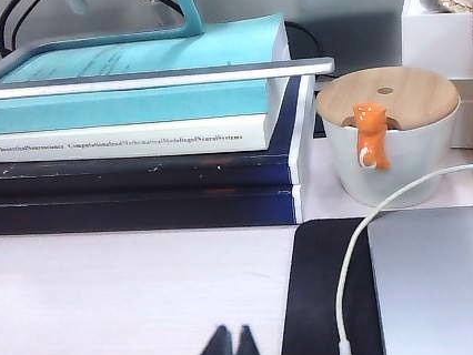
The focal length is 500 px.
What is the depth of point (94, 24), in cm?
57.0
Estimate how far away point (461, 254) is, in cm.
29.8
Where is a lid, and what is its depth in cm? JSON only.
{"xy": [418, 97], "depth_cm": 37.2}
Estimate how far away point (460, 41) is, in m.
0.406
